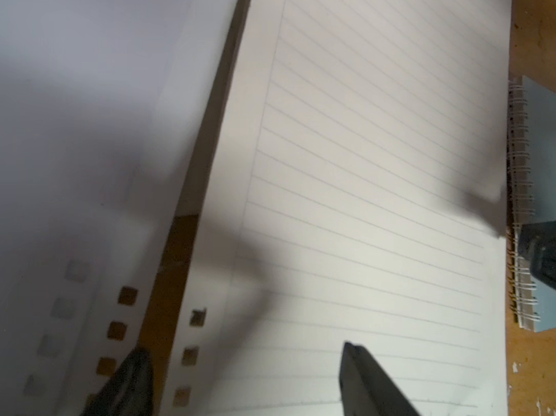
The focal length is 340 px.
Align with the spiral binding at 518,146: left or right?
right
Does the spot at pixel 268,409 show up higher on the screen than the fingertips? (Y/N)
N
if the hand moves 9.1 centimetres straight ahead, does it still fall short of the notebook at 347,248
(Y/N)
N
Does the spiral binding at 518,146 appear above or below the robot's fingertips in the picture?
above
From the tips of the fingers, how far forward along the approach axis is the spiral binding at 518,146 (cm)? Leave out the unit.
14
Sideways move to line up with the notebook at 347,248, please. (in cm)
right 4
